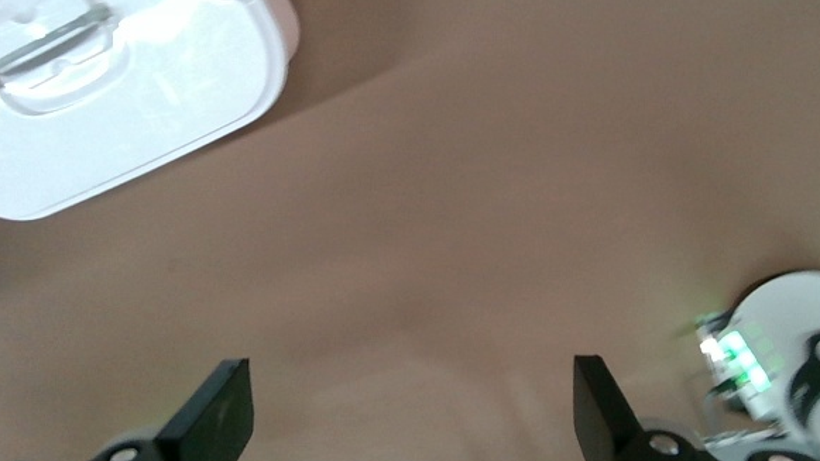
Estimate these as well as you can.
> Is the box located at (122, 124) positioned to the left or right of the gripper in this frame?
left
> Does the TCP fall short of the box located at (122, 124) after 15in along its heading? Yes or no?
no
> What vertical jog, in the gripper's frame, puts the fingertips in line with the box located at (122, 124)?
up by 2.5in
